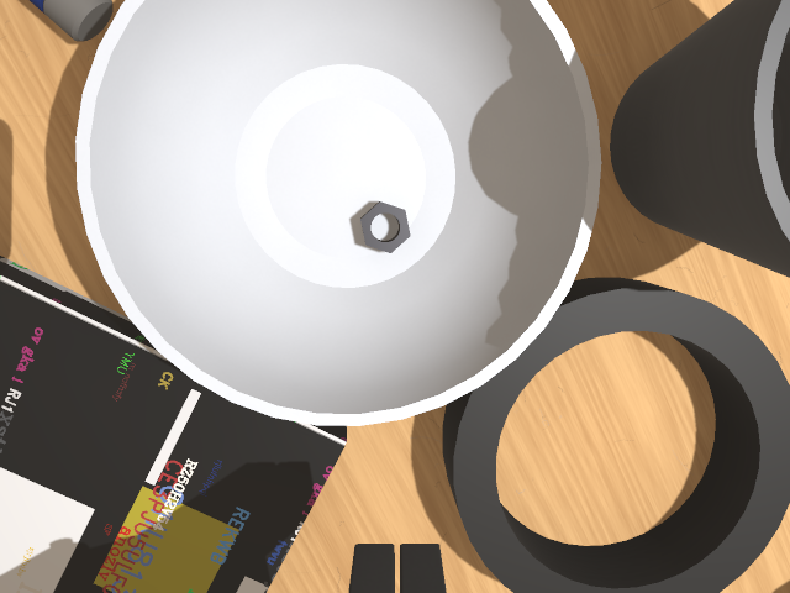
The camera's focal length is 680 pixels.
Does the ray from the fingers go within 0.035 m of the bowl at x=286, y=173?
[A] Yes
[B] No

[B]

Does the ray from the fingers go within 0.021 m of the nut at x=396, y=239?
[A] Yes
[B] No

[B]

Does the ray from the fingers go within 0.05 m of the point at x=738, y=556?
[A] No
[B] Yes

[A]

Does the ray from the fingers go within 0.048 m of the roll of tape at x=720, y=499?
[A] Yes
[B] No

[B]

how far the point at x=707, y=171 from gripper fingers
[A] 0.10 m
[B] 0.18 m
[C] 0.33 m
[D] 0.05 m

[A]

